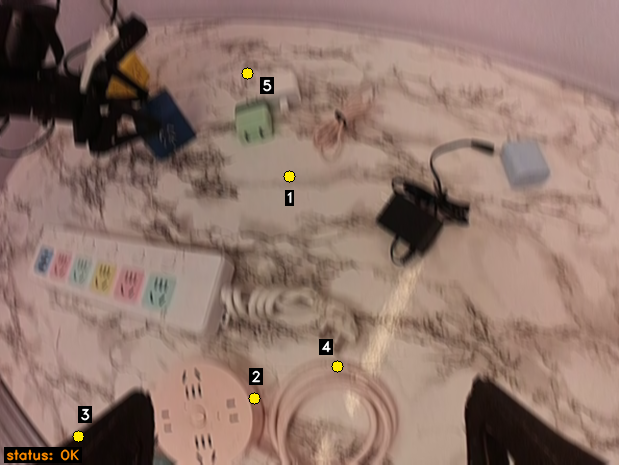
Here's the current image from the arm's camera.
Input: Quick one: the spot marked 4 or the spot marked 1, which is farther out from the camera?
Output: The spot marked 1
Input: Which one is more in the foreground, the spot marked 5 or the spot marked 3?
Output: The spot marked 3
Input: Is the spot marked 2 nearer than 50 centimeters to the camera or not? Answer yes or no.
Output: Yes
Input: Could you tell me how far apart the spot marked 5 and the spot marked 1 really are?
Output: 20.9 centimeters
